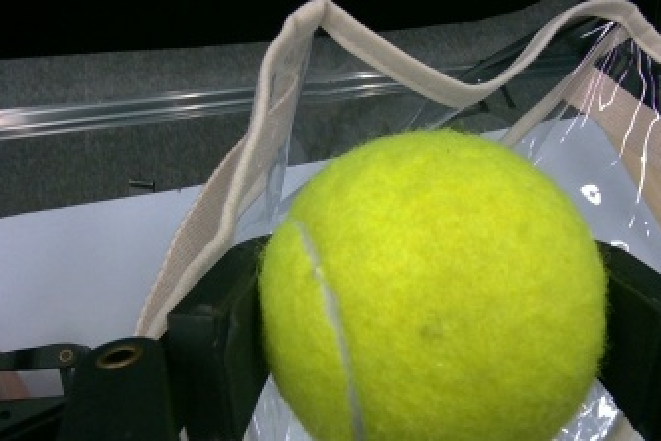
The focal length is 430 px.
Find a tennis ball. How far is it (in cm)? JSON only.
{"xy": [431, 277], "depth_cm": 6.2}
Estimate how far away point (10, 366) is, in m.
0.177
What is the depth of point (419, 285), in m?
0.062
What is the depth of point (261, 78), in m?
0.115
